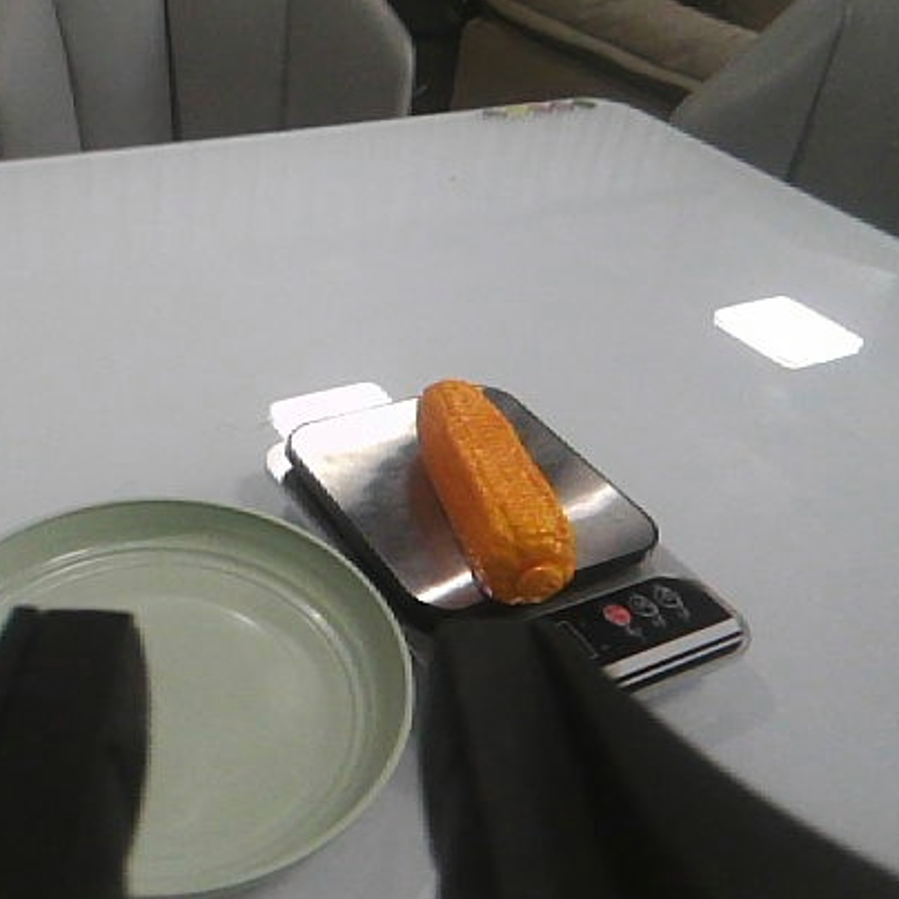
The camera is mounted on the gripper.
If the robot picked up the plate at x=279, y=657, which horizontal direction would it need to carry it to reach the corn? right
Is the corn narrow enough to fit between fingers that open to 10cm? yes
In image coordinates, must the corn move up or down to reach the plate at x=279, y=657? down
